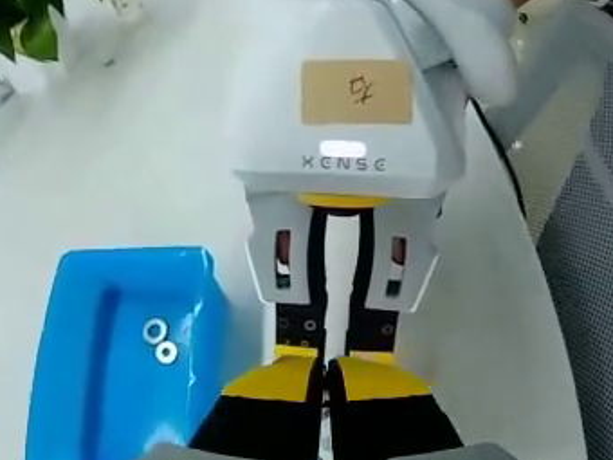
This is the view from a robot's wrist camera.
If this photo were rotated 180 degrees, would the blue tray at column 105, row 401 end up left of centre?
(A) yes (B) no
B
If the image were flipped top to bottom before planning, on which side, left or right, would the blue tray at column 105, row 401 appear?
(A) left (B) right
A
